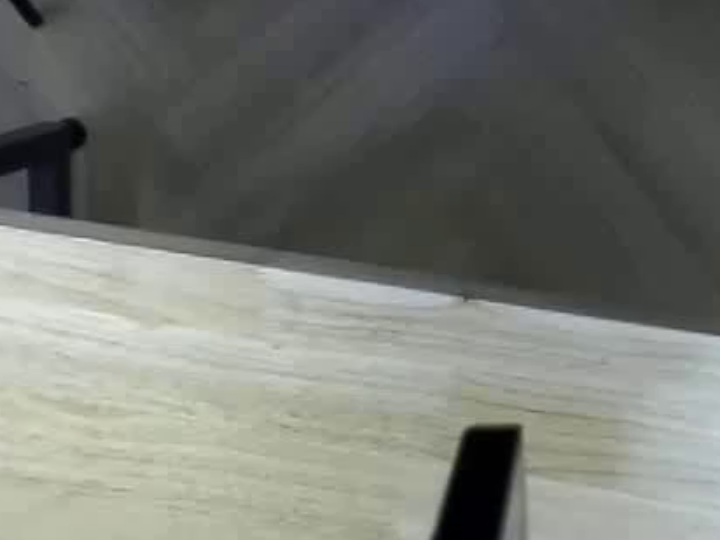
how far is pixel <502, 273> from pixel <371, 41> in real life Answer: My estimate is 0.27 metres.
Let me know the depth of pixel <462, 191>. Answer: I'd say 1.33 metres.
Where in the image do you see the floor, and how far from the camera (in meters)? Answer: <558, 74>, 1.27 metres
